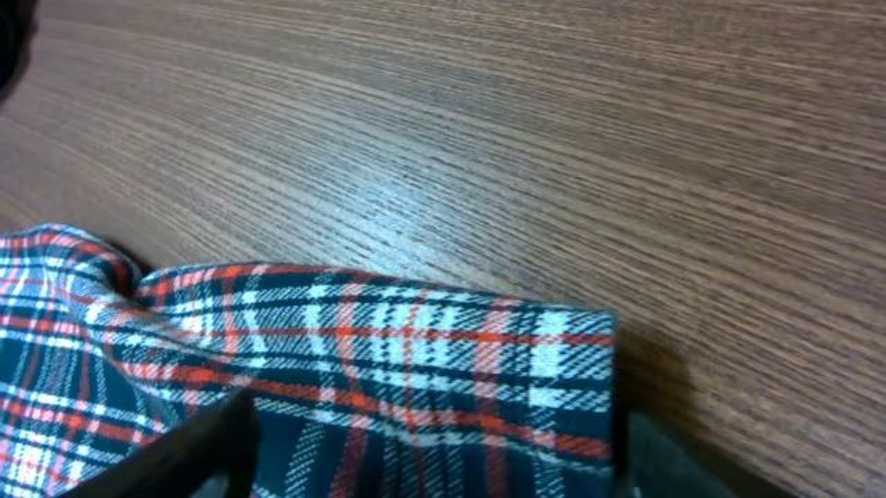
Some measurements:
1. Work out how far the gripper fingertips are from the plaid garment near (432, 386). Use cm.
0.5
